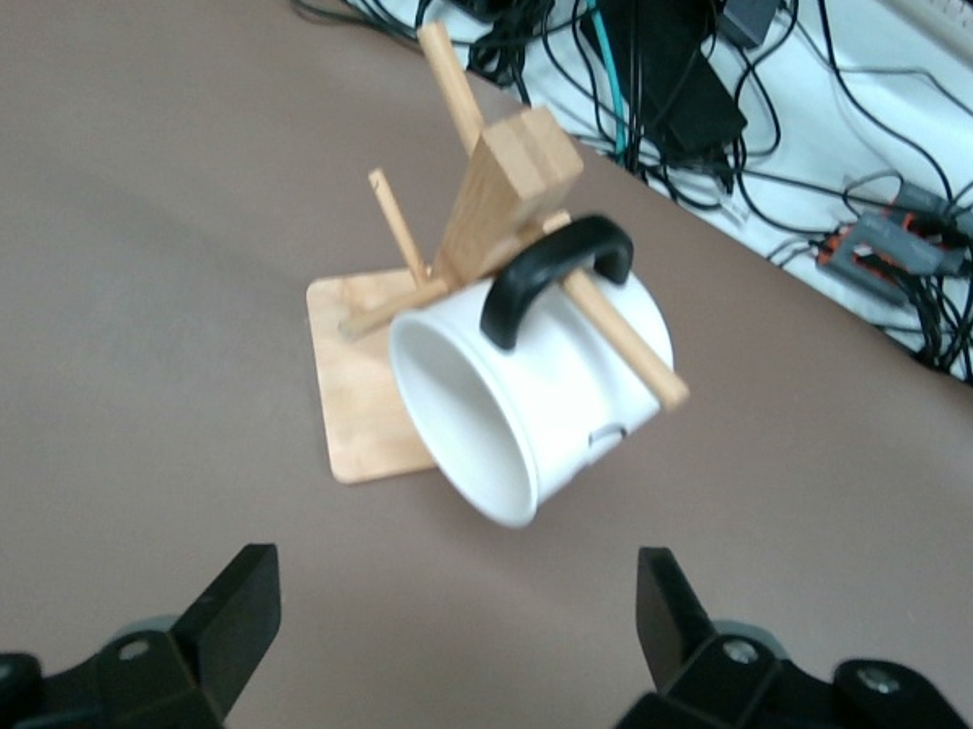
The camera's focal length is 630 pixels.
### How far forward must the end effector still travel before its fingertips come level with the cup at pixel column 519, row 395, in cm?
5.9 cm

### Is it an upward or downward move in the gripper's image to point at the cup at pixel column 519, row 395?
Up

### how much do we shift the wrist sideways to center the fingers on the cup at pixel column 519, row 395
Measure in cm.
Right by 1.8 cm

